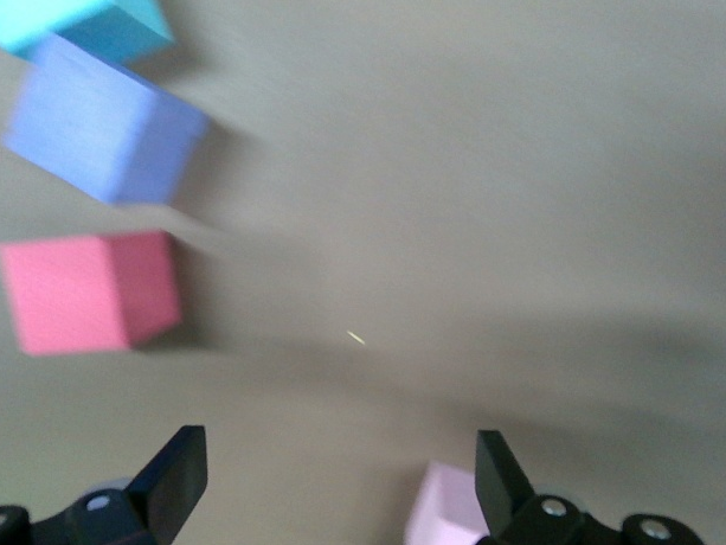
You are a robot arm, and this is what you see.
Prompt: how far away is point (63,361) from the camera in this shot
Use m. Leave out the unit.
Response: 0.313

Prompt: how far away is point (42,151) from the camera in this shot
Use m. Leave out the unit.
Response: 0.229

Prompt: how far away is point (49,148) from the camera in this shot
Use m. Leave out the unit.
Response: 0.229

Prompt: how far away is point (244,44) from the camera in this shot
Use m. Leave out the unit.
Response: 0.270

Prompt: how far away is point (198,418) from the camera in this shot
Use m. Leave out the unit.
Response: 0.310

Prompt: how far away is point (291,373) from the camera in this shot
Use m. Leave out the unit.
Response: 0.298

